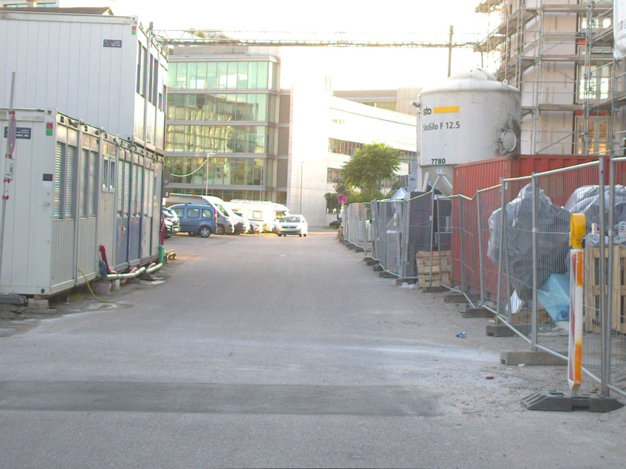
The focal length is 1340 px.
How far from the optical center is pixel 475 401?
1122 cm

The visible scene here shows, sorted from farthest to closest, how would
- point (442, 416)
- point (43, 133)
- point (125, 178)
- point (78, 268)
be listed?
point (125, 178) > point (78, 268) > point (43, 133) > point (442, 416)

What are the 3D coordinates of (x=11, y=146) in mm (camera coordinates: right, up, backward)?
(-4538, 1316, -20208)

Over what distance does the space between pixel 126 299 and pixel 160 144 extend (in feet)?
30.3

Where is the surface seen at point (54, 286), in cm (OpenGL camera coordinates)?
(-391, -78, -2028)

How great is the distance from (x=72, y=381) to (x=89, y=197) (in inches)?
419

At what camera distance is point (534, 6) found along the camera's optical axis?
178 feet

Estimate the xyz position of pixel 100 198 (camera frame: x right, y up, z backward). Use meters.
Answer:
(-3.79, 0.64, -23.93)

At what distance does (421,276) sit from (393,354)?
1489cm

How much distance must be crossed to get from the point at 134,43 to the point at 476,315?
12548 millimetres

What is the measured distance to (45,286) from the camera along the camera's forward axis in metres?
20.3

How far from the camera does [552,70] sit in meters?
54.3

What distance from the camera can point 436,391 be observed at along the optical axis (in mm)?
11850

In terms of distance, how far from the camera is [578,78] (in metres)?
55.1

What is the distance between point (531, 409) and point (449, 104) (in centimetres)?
2211

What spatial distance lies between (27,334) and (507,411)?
8355 millimetres

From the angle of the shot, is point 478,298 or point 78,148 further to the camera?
point 478,298

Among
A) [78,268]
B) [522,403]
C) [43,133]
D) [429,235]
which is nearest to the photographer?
[522,403]

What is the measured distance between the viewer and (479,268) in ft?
76.3

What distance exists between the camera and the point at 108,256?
985 inches

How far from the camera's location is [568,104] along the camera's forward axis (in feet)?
181

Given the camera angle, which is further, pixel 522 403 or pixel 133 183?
pixel 133 183

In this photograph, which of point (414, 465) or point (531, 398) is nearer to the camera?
point (414, 465)
